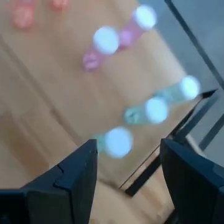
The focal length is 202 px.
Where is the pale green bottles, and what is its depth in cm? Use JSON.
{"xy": [115, 142], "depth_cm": 19.3}
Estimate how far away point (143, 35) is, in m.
0.297
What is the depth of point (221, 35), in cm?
188.2
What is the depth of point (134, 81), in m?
0.282
